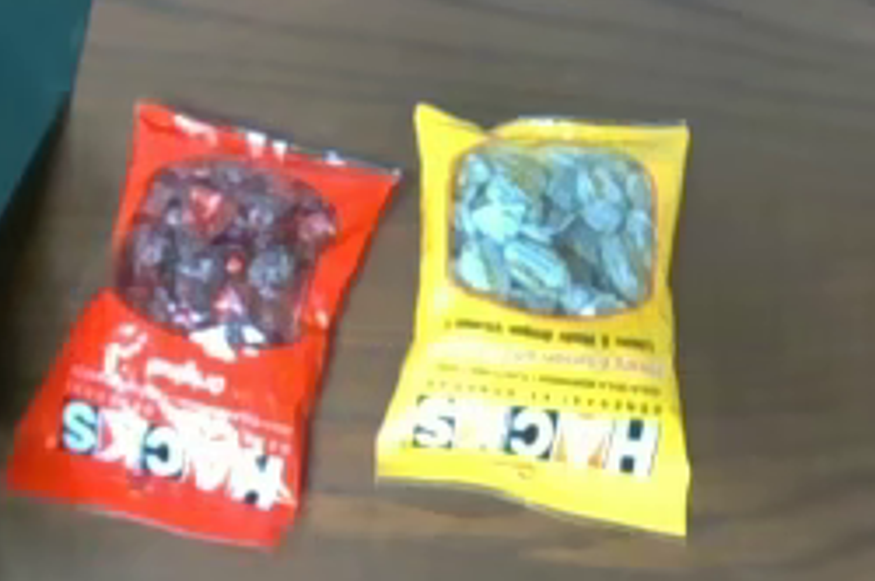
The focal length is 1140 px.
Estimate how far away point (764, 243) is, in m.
0.456
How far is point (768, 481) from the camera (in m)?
0.426
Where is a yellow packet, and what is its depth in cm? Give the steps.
Location: (540, 407)
Endpoints: (417, 309), (669, 330)
Apparent span = √((669 − 417)² + (330 − 309)²) = 253 px
Real span ≈ 9.3 cm
Depth = focal length × real span ÷ apparent span = 1140 × 9.3 ÷ 253 = 41.9 cm
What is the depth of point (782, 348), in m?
0.442
